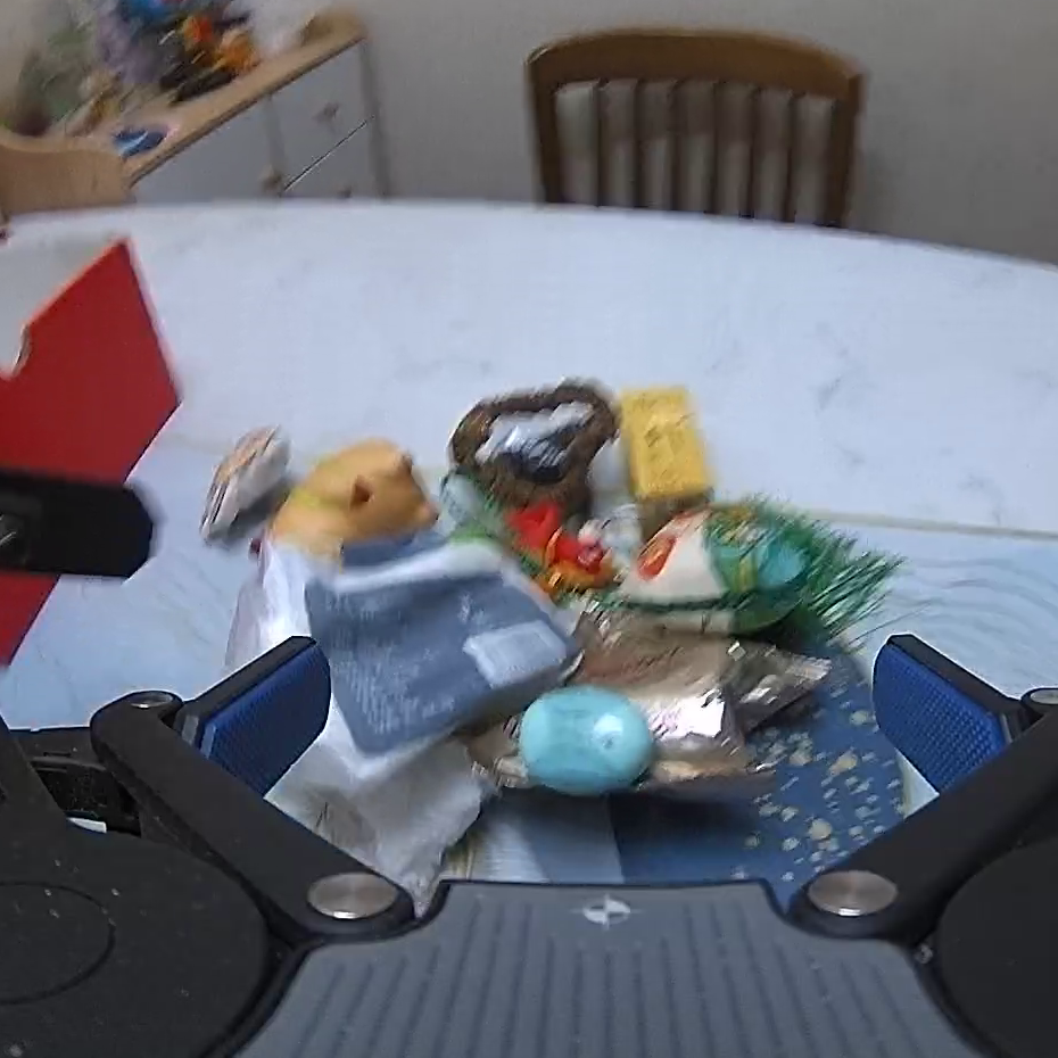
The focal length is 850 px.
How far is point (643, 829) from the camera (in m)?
0.258
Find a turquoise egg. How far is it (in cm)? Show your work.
Location: (587, 742)
Edge pixels: (513, 740), (654, 740)
Apparent size = 654 - 513 = 141 px
Actual size: about 4.0 cm
Distance from the camera = focal length * actual size / apparent size = 850 * 4.0 / 141 = 24.1 cm
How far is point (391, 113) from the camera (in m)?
1.255
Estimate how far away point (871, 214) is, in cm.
122.6
